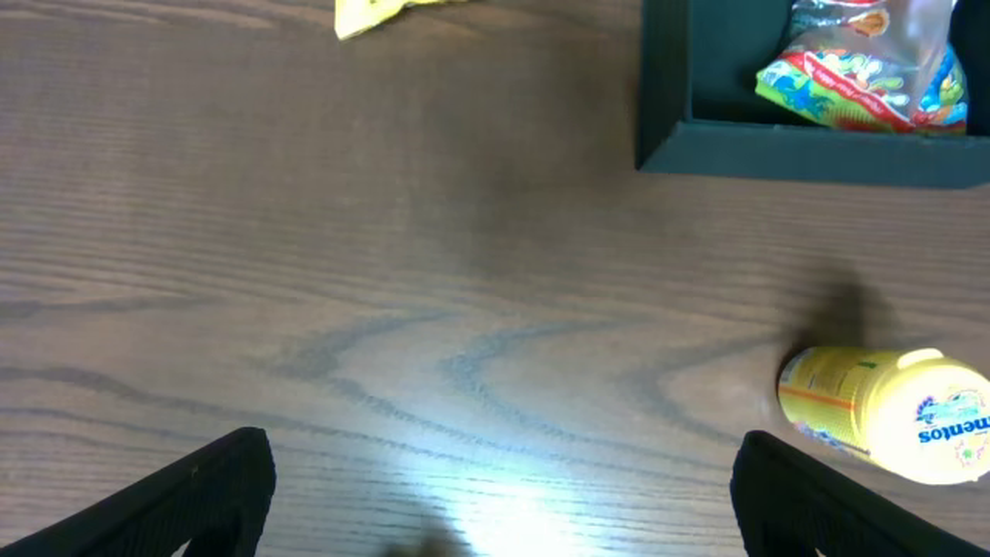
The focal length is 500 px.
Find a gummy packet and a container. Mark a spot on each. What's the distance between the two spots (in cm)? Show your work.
Gummy packet: at (868, 76), depth: about 26.7 cm
Container: at (891, 404), depth: about 21.4 cm
Offset in the image plane: about 16.5 cm
Depth offset = 26.7 - 21.4 = 5.3 cm
Total distance = sqrt(offset in the image plane^2 + depth offset^2) = sqrt(16.5^2 + 5.3^2) = 17.3 cm
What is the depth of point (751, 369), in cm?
30.4
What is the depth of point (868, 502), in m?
0.065
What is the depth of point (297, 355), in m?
0.309
